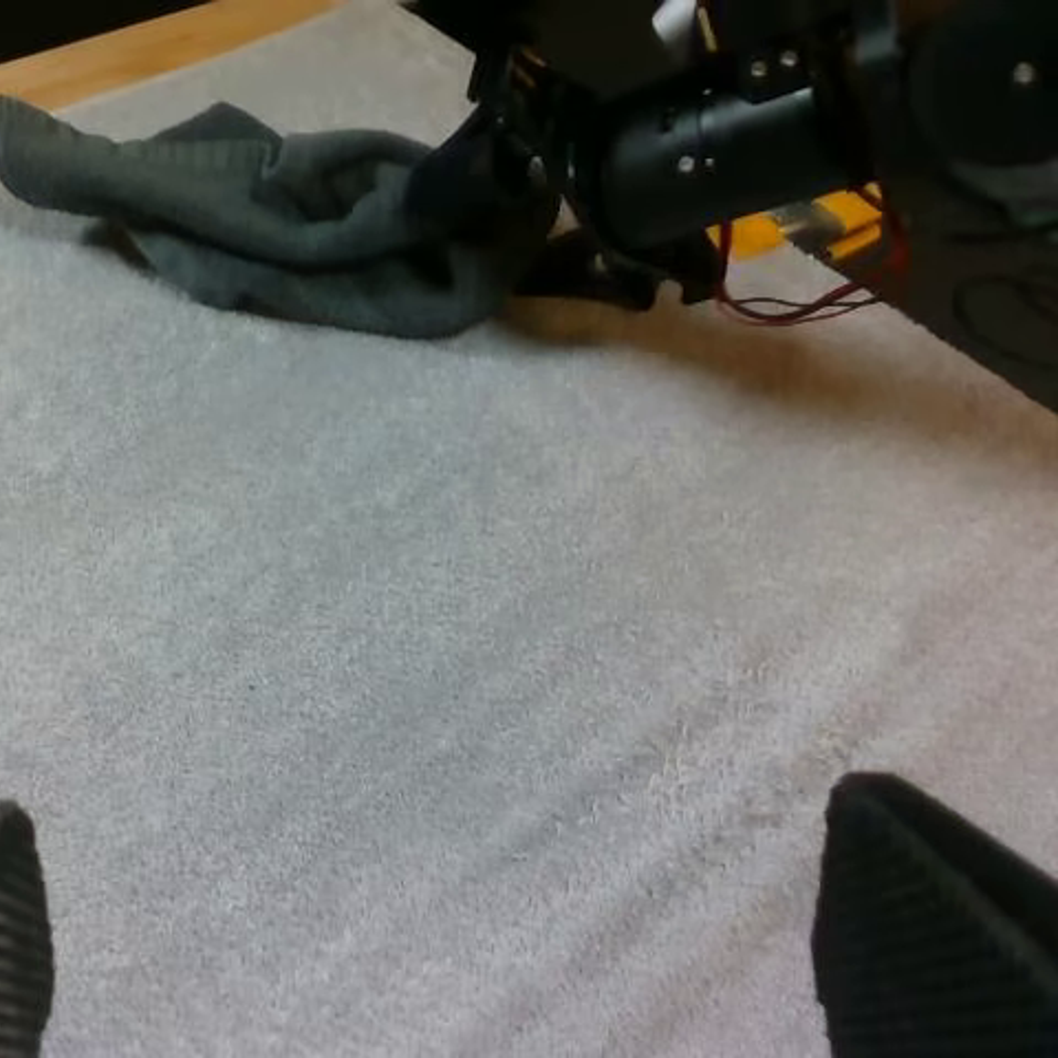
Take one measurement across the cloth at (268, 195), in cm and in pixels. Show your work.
Real size: about 7.7 cm
Opposite edges: (248, 305), (279, 136)
Size in pixels = sqrt((279 - 248)^2 + (305 - 136)^2) = 172 px
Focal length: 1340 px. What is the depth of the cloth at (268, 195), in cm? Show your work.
Distance = focal length * real size / size in pixels = 1340 * 7.7 / 172 = 60.0 cm
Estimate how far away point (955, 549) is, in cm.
56.9
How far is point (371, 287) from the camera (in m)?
0.603
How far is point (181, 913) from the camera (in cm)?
41.9
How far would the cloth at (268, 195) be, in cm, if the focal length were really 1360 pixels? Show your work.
Distance = focal length * real size / size in pixels = 1360 * 7.7 / 172 = 60.9 cm
